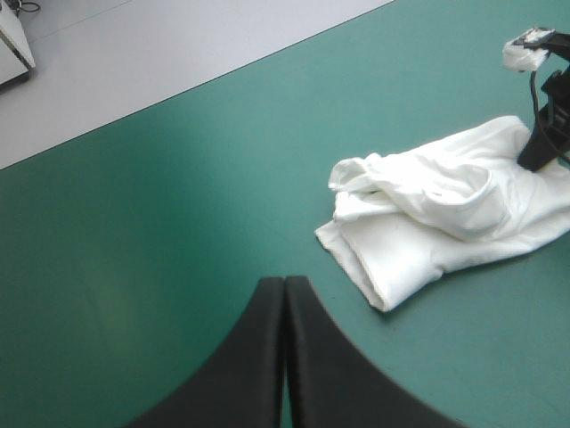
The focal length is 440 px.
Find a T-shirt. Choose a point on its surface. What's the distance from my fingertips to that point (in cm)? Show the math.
Where the fingertips would meet: pixel (287, 307), depth ≈ 12.0 cm
T-shirt: pixel (445, 209), depth ≈ 46.0 cm
Forward = object depth - fingertip depth = 46.0 - 12.0 = 34.0 cm
Right of the fingertips ≈ 17.0 cm
Down from the fingertips ≈ -1.3 cm
Total distance = √(forward² + right² + down²) = √(34.0² + 17.0² + (-1.3)²) = 38.0 cm
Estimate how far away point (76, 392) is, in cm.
47.4
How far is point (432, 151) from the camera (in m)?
0.542
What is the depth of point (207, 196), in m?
0.574
